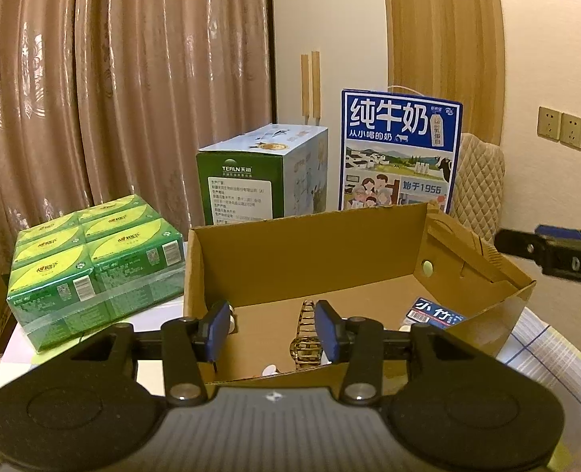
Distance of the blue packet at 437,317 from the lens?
33.0 cm
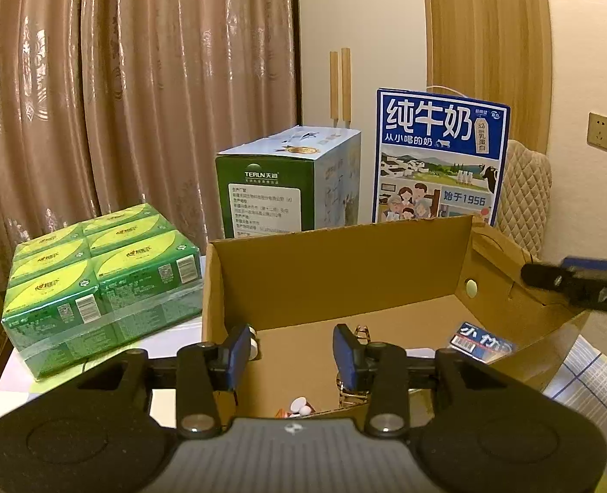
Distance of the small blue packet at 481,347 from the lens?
30.4 cm
